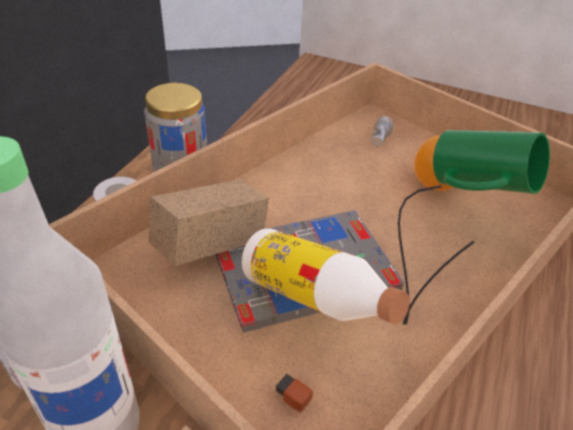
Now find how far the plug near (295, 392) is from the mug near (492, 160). about 0.342 m
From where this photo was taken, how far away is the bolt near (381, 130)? about 0.827 m
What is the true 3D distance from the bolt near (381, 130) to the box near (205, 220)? about 0.379 m
